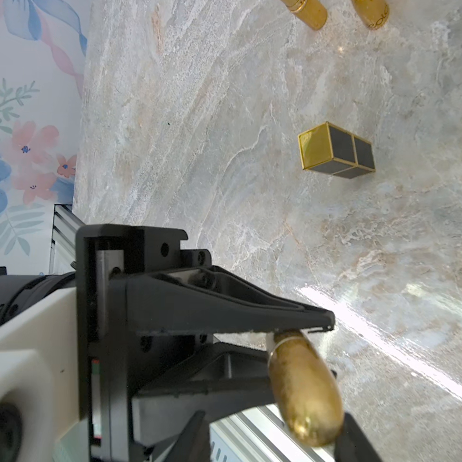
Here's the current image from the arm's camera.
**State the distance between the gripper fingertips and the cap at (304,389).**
Roughly 1.5 centimetres.

